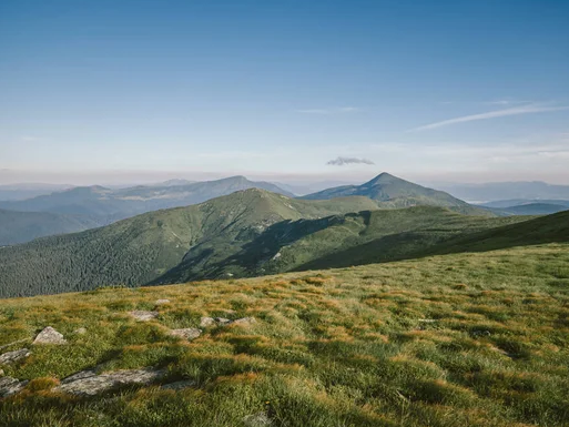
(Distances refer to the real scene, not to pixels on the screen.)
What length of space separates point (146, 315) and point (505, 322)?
17322mm

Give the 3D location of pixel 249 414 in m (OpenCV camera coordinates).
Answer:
(-0.65, 3.76, 5.76)

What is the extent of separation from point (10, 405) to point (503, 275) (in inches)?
1236

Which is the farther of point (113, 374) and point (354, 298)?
point (354, 298)

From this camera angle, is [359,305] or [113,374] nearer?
[113,374]

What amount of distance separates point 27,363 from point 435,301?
19.5 m

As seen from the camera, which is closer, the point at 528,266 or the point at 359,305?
the point at 359,305

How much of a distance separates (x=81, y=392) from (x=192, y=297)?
11701mm

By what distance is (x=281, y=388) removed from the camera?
646cm

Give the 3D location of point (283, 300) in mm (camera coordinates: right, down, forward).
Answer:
(-37, 5225, 18366)

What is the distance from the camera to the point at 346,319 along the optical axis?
14476 mm

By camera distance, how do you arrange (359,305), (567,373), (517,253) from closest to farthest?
(567,373), (359,305), (517,253)

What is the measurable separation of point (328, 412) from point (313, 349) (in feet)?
14.8

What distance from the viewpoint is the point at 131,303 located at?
674 inches

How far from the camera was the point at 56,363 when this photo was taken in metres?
10.3

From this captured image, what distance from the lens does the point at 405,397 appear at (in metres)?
6.92

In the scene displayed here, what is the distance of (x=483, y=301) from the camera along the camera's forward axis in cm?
1806

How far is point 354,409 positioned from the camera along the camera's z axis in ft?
19.2

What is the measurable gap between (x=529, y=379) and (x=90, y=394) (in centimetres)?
1078

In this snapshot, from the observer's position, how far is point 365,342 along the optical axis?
10.6 meters

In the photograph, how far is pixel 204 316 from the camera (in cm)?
1491

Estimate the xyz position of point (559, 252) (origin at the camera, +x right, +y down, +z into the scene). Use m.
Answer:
(31.28, 4.48, 33.51)

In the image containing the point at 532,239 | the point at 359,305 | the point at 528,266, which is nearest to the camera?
the point at 359,305
